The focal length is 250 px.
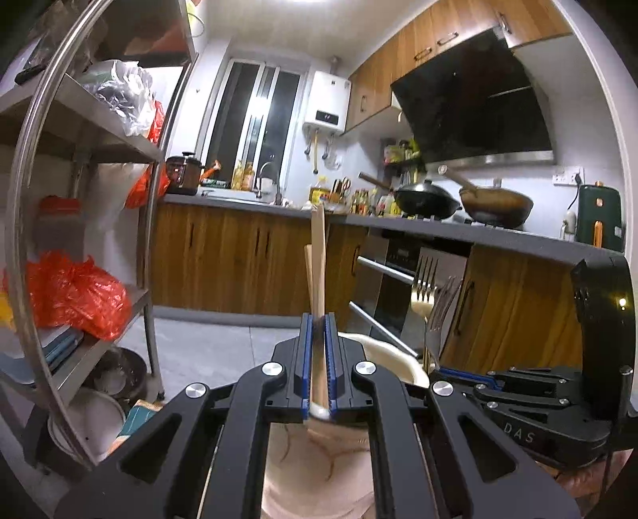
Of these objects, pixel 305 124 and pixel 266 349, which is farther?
pixel 305 124

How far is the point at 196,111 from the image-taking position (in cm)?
149.3

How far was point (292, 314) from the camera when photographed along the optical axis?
63.15 inches

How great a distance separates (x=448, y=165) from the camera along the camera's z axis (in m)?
1.212

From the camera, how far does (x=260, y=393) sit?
6.7cm

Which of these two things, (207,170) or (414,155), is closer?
(414,155)

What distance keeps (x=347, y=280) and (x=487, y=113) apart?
3.679ft

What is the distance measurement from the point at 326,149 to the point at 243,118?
0.811 metres

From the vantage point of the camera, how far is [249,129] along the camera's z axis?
1900mm

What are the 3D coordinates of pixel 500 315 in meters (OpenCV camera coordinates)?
(0.428, 0.125, 0.443)

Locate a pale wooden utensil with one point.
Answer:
(318,260)

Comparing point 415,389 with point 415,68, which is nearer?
point 415,389

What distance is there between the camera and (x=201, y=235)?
1.331 metres

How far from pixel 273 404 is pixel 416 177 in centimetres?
169.5

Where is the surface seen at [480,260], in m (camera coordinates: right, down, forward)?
(0.416, -0.005, 0.521)

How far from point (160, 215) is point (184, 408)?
1497 millimetres

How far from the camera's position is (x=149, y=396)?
1.985ft

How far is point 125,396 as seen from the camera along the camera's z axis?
19.81 inches
